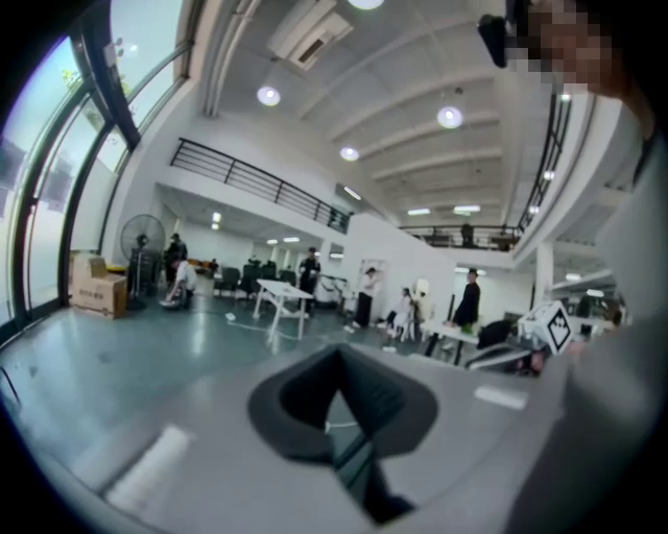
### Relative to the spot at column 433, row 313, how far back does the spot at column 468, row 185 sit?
~1.56 meters

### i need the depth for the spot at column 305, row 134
~4.32 meters

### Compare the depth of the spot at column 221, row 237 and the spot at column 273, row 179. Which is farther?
the spot at column 221, row 237

